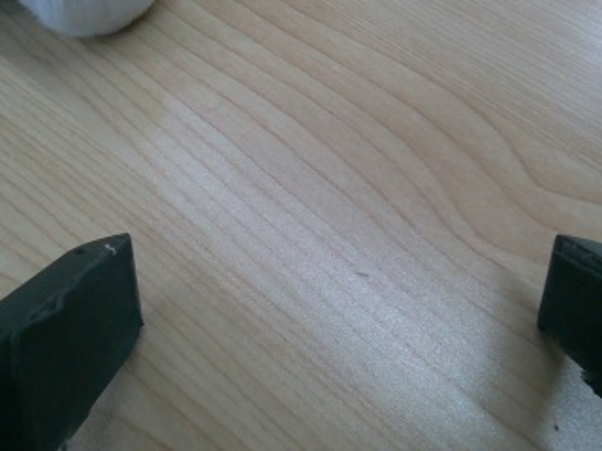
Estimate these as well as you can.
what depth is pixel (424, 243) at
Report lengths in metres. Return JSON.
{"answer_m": 0.107}

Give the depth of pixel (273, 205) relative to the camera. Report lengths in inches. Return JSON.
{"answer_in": 4.4}

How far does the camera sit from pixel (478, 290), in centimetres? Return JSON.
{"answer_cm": 10.1}

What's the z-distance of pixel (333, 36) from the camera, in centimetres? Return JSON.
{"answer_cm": 14.0}

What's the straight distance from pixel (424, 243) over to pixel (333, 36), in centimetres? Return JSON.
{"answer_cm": 8.0}

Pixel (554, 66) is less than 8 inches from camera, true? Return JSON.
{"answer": true}

